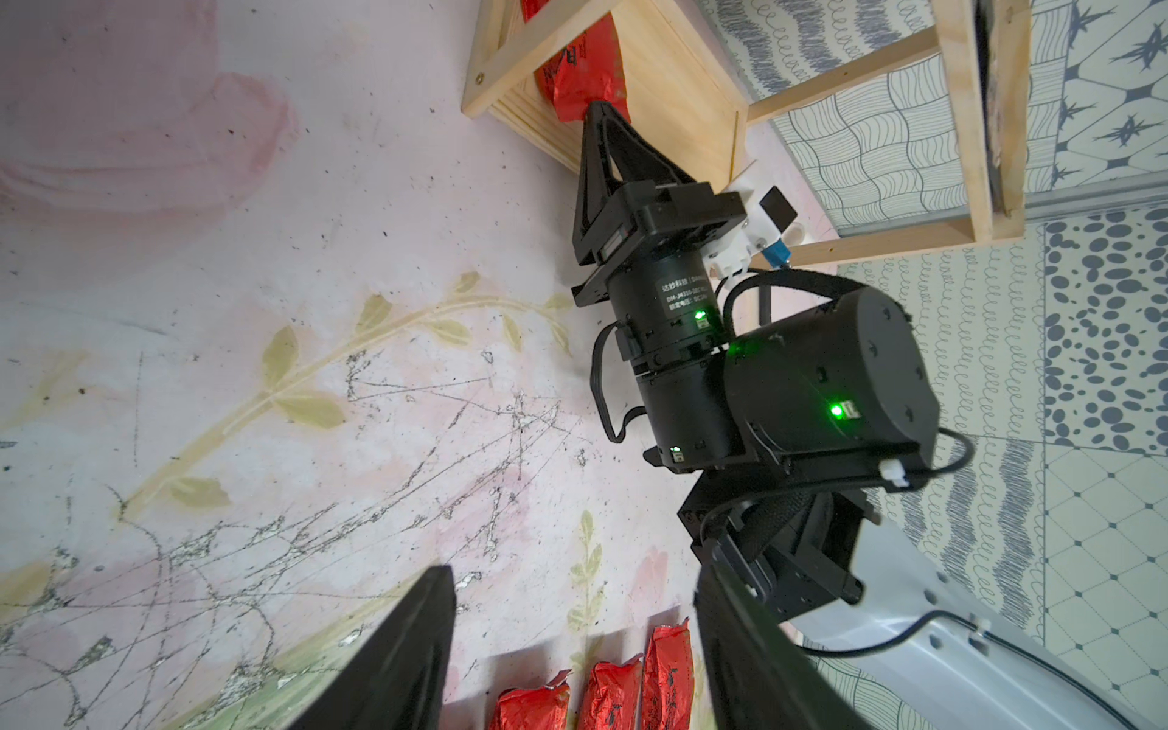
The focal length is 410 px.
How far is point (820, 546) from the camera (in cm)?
20.3
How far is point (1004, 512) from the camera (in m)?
0.59
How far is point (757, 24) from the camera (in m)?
0.46
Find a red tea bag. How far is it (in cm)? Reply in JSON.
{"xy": [578, 76], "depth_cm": 24.5}
